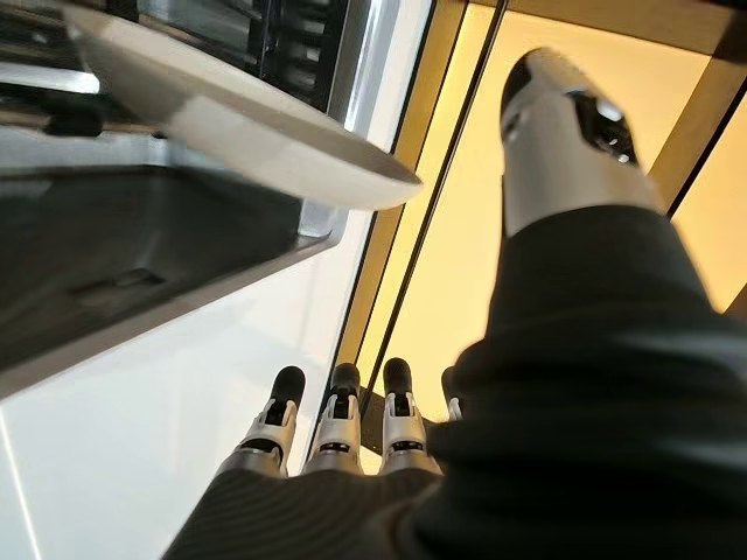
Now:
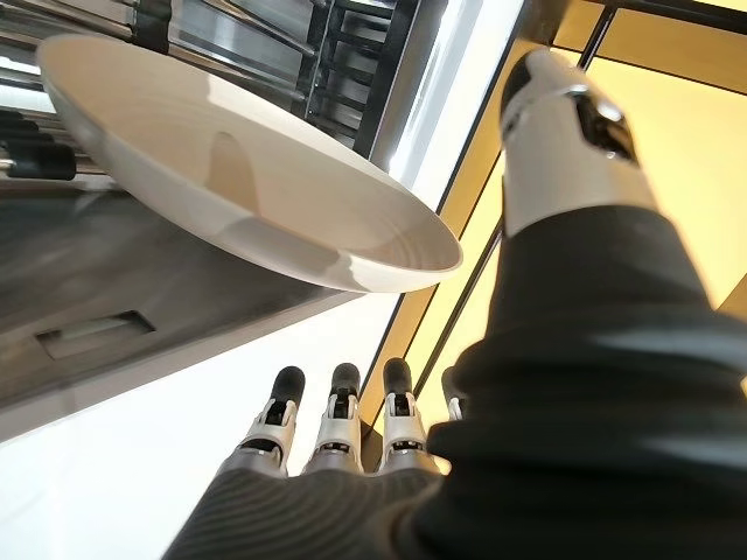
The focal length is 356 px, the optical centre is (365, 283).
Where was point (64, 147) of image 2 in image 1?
[85, 108]
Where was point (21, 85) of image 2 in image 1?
[6, 59]
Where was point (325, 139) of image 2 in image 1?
[284, 99]
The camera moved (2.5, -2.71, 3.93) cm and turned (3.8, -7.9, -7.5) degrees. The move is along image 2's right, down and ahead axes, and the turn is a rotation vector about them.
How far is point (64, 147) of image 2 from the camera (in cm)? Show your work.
In image 1: (85, 108)
Lens distortion: small
Without the rotation = (85, 108) rotated by (-3.8, 7.9, 7.5) degrees = (184, 122)
Disparity in x = 184 - 64 = 120 px
Pixels from centre = 184 - 365 = -181 px
Depth = (focal length * move right - pixels from centre * move ahead) / disparity = (356 * 2.5 - (-181) * 3.93) / 120 = (890 - (-711.33)) / 120 = 1601.33 / 120 = 13.3 cm
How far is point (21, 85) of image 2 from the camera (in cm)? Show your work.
In image 1: (6, 59)
Lens distortion: small
Without the rotation = (6, 59) rotated by (-3.8, 7.9, 7.5) degrees = (129, 77)
Disparity in x = 129 - 21 = 108 px
Pixels from centre = 129 - 365 = -236 px
Depth = (focal length * move right - pixels from centre * move ahead) / disparity = (356 * 2.5 - (-236) * 3.93) / 108 = (890 - (-927.48)) / 108 = 1817.48 / 108 = 16.8 cm
